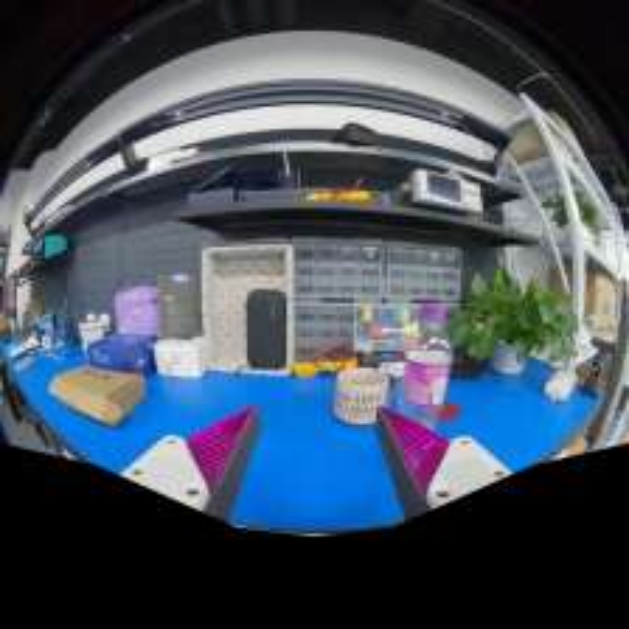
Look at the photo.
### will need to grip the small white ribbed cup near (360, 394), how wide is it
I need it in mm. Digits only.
89

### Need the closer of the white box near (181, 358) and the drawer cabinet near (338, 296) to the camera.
white box

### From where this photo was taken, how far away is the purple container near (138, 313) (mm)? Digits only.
631

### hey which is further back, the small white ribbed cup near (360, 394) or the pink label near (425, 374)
small white ribbed cup

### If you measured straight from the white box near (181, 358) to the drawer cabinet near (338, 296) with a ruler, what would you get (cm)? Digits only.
48.2

